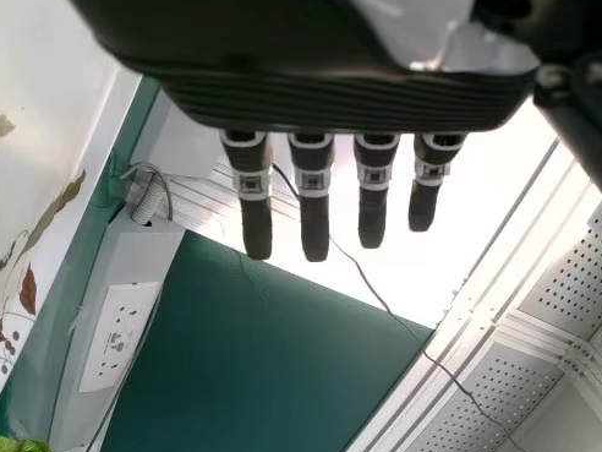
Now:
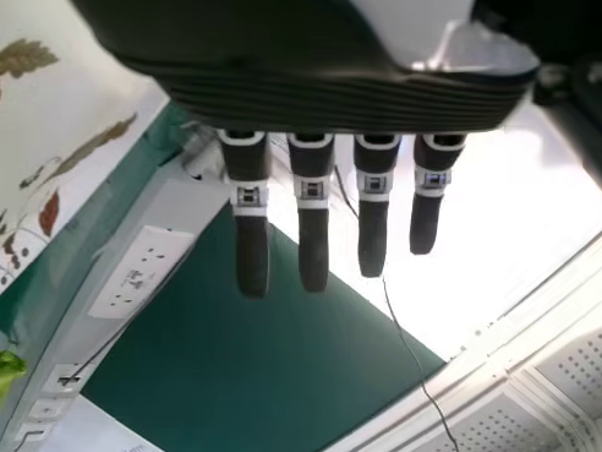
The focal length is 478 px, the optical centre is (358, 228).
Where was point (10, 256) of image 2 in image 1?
[3, 343]
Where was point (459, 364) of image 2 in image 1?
[447, 326]
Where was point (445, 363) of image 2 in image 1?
[434, 329]
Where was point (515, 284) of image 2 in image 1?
[476, 237]
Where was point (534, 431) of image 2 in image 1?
[535, 369]
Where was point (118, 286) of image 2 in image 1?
[100, 354]
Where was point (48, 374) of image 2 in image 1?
out of view
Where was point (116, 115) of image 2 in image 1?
[65, 178]
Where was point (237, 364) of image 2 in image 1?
[238, 394]
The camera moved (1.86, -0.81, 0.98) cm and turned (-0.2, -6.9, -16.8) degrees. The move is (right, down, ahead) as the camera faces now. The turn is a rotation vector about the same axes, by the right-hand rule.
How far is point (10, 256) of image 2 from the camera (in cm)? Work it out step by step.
Match in image 1: (3, 343)
Lens distortion: too large to triangulate
Depth by eye ≈ 22.4 cm
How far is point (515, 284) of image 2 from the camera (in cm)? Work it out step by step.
Match in image 1: (476, 237)
Lens distortion: too large to triangulate
Depth by eye ≈ 64.9 cm
